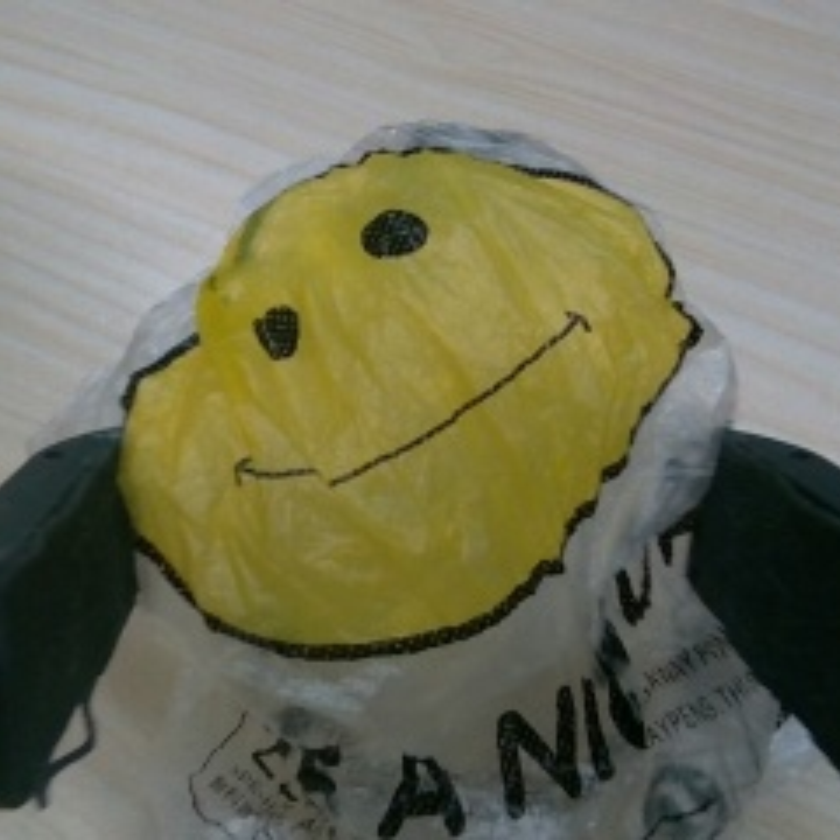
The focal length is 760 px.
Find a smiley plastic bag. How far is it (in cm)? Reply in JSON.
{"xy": [421, 400], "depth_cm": 7.8}
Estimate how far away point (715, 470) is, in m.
0.09
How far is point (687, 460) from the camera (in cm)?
8.9
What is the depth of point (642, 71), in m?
0.21
